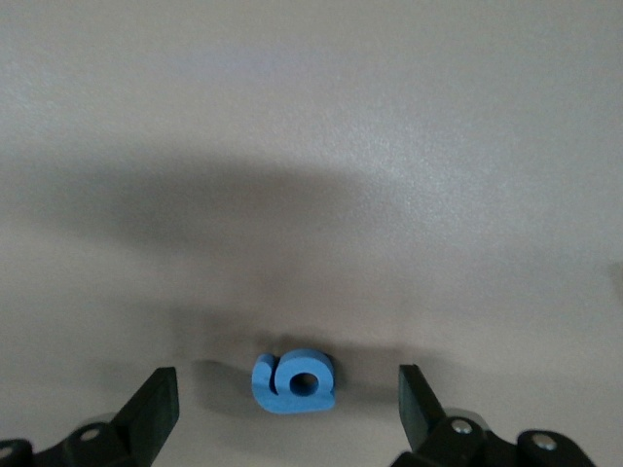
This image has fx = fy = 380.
How far off is the spot at pixel [413, 225] from whoever took this picture in centimetres? Answer in JSON.
Answer: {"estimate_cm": 14.9}
does the spot at pixel [361, 178] exceed 6 centimetres in distance from the camera
Answer in JSON.
Answer: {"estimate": true}
Give a pixel on a small blue letter, and its distance along the optical axis in centimetres. Answer in JSON.
Answer: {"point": [293, 381], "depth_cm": 15.6}
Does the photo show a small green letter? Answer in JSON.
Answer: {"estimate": false}
